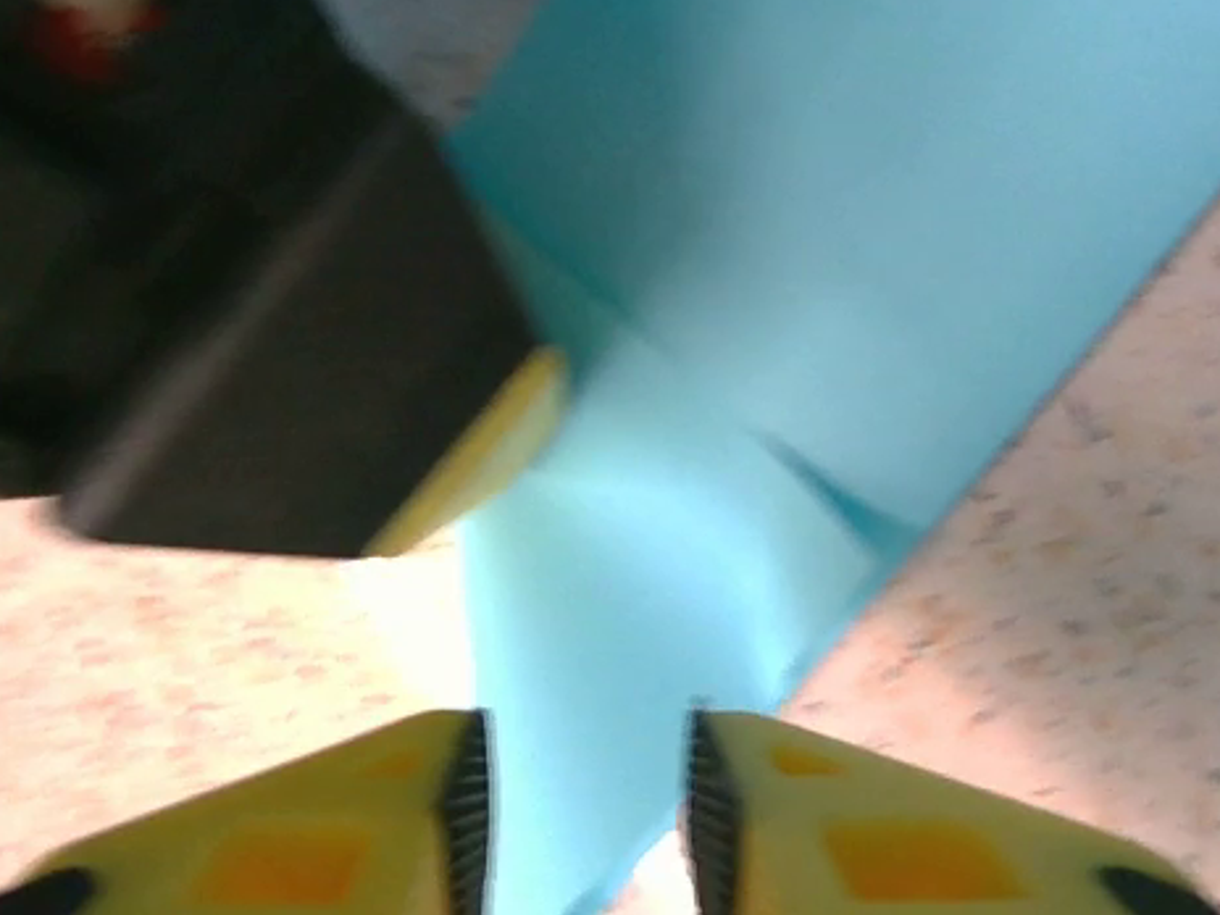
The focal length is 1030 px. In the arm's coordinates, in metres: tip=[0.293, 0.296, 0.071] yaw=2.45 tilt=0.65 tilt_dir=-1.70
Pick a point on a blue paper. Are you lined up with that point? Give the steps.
Blue paper: pixel (929, 24)
Where the gripper would land if lowered straight down: (747, 644)
Offset right in the picture: about 0.028 m
Offset up in the picture: about 0.088 m
Picture right, in the arm's axes = (cos(yaw), sin(yaw)) = (cos(2.45), sin(2.45)) = (-0.770, 0.638)
Picture up, in the arm's axes = (-sin(yaw), cos(yaw)) = (-0.638, -0.770)
Move = offset right * picture right + offset up * picture up = 0.028 * (-0.770, 0.638) + 0.088 * (-0.638, -0.770) = (-0.078, -0.050) m
Target = tip + move = (0.293, 0.296) + (-0.078, -0.050) = (0.215, 0.246) m
Length of the move = sqrt((-0.078)^2 + (-0.050)^2) = 0.093 m
Lined up (within 0.02 m)? 0.093 >= 0.02, so no
